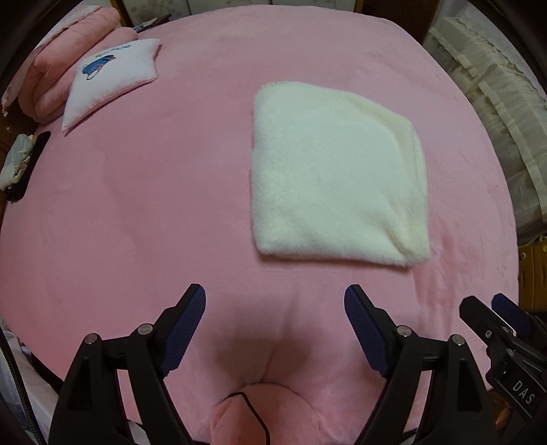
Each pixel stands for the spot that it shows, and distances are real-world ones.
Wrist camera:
Going straight from the spot at column 317, row 136 to the spot at column 323, row 294 covers 23 cm.
The direct distance between the spot at column 384, row 270 and the spot at column 181, row 279 works out to 29 cm.
The estimated depth of the spot at column 384, row 270 from the camera is 28 cm.
Along the camera's viewing axis, the spot at column 323, row 294 is 27 cm out.
The spot at column 181, row 279 is at a depth of 27 cm.
The 3D distance between the spot at column 380, row 215 and the spot at column 350, row 382 comes to 25 cm.
